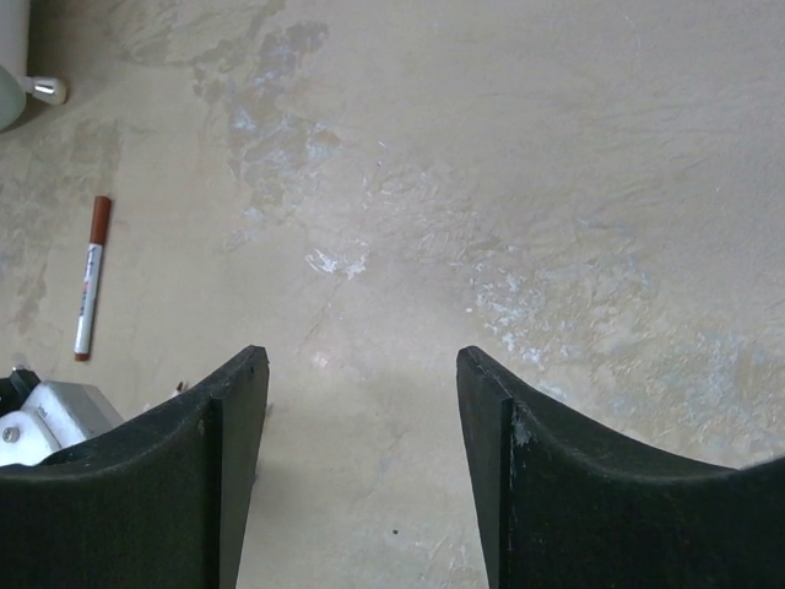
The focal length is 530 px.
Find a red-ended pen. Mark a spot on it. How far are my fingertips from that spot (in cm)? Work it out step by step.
Where the fingertips would meet: pixel (361, 358), depth: about 15.0 cm
Red-ended pen: pixel (102, 203), depth: about 44.9 cm
Forward = object depth - fingertip depth = 44.9 - 15.0 = 29.9 cm
Right of the fingertips: about -22.4 cm
Down from the fingertips: about -10.0 cm
Distance = sqrt(forward^2 + right^2 + down^2) = sqrt(29.9^2 + (-22.4)^2 + (-10.0)^2) = 38.7 cm
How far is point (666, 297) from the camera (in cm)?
25.2
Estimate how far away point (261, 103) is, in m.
0.385
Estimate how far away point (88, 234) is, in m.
0.466
